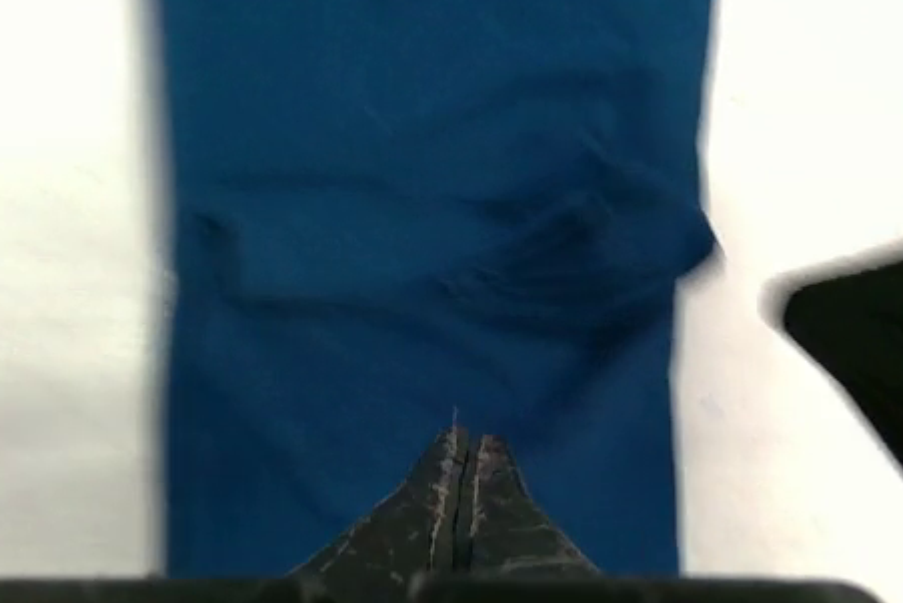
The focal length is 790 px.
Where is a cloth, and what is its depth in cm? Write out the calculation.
Position in the image: (433, 75)
Edges: (173, 225), (706, 220)
Apparent size = √((706 − 173)² + (225 − 220)²) = 533 px
Real size ≈ 19.6 cm
Depth = focal length × real size ÷ apparent size = 790 × 19.6 ÷ 533 = 29.1 cm
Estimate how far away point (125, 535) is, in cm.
26.7
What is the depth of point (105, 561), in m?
0.27
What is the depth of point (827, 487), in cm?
36.6
